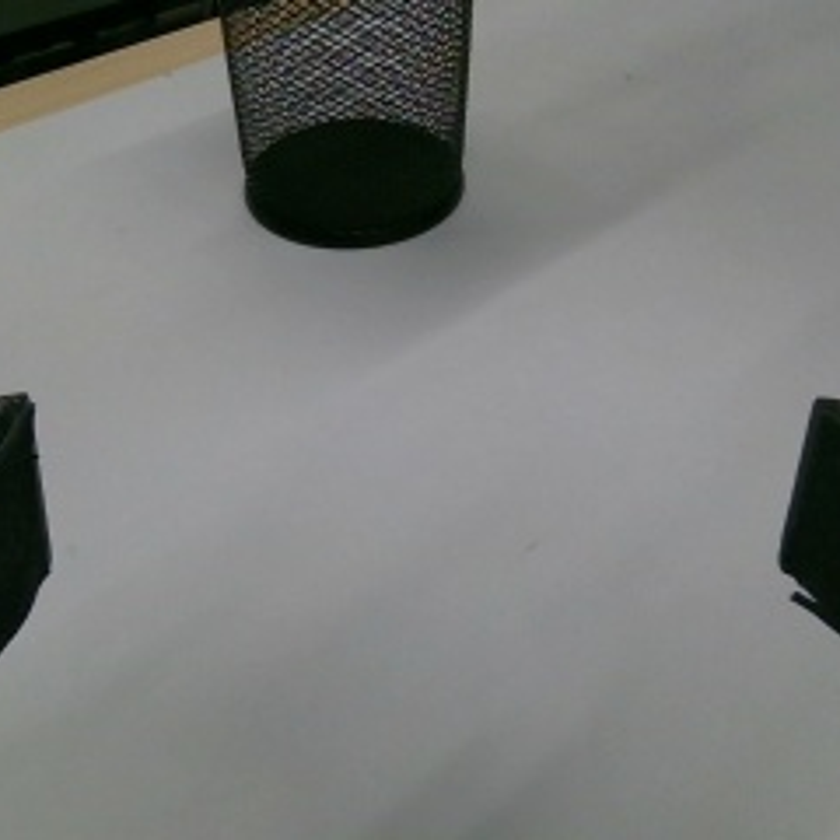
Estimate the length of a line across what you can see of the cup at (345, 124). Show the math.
Actual size: about 7.5 cm
Edge pixels: (239, 124), (463, 124)
Apparent size = 463 - 239 = 224 px
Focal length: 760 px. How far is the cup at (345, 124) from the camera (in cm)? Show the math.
Depth = focal length * actual size / apparent size = 760 * 7.5 / 224 = 25.4 cm
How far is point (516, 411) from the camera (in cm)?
21.2
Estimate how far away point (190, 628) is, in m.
0.17
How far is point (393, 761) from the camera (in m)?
0.15
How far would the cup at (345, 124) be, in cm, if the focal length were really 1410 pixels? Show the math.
Depth = focal length * actual size / apparent size = 1410 * 7.5 / 224 = 47.2 cm
